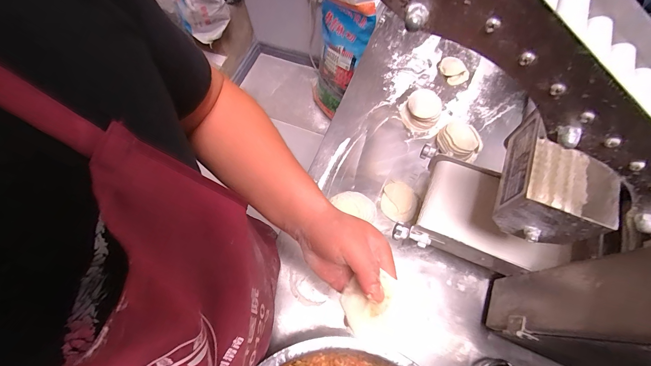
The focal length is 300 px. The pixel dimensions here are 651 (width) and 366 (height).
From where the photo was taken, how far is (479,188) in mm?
508

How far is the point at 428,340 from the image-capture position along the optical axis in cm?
50.4

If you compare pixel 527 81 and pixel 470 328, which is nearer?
pixel 527 81

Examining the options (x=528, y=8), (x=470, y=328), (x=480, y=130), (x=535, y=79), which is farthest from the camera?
(x=480, y=130)

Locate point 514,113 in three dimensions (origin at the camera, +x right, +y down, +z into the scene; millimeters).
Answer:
(431, -159, 683)

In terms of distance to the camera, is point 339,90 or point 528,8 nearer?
point 528,8

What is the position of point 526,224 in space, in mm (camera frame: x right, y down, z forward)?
(233, 49, 348)

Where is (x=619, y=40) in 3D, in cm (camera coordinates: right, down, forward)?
(24.0, -11.6, 24.4)

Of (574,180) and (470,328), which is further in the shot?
(470,328)

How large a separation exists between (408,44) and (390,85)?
0.159 metres

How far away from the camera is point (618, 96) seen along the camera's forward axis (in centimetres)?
18.9

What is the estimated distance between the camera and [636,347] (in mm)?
257

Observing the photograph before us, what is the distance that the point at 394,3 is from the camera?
0.195 m

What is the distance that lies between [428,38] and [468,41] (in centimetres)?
64.9

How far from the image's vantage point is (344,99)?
0.709 m

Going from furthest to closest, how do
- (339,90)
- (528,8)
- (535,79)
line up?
(339,90), (535,79), (528,8)

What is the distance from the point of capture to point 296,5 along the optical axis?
1.513 m

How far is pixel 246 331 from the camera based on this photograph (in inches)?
11.24

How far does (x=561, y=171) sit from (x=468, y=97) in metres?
0.409

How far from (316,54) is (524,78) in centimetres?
158.6

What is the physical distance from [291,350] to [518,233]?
328 mm

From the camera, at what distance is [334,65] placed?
1328 mm

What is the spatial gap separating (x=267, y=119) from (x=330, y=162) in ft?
0.931
